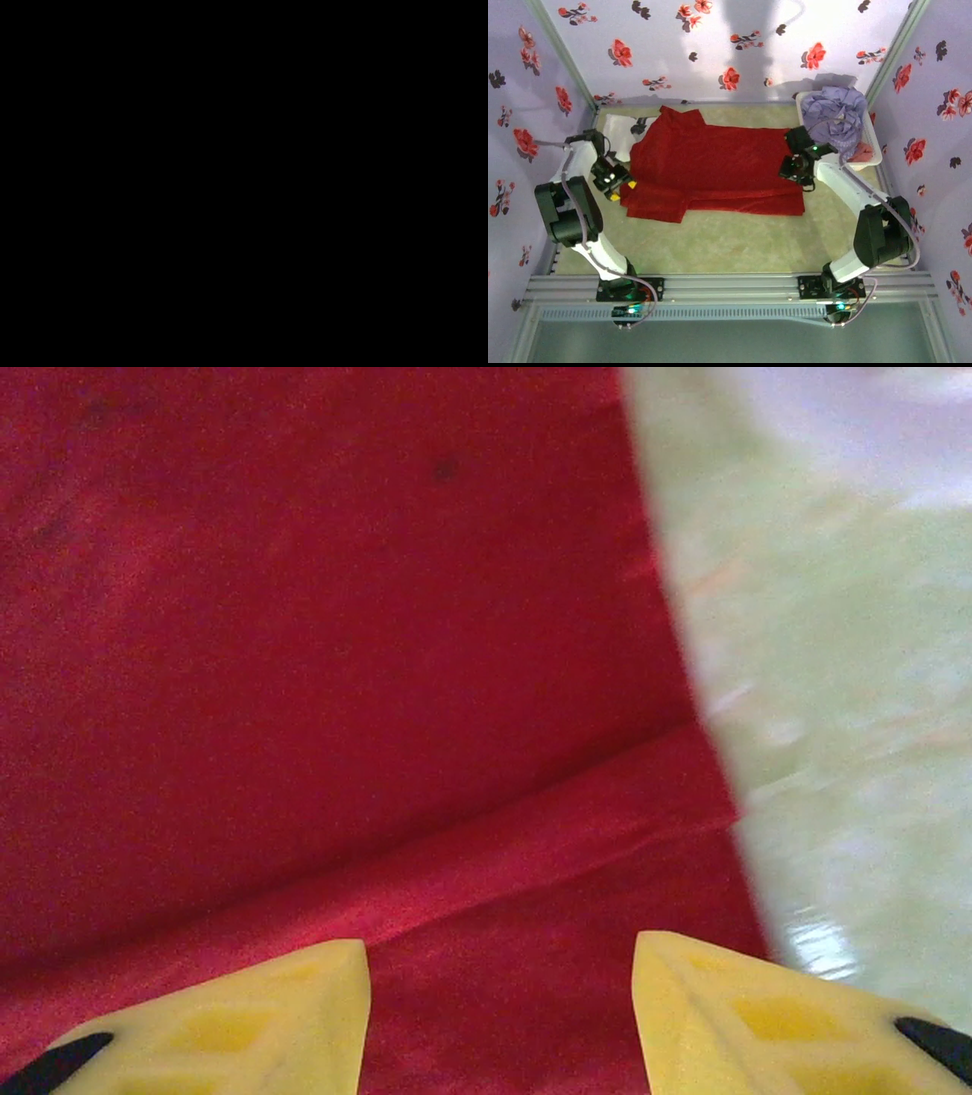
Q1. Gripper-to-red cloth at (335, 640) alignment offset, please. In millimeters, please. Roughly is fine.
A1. left: 54 mm; up: 16 mm

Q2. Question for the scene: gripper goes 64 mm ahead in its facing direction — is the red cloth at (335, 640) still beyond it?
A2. yes

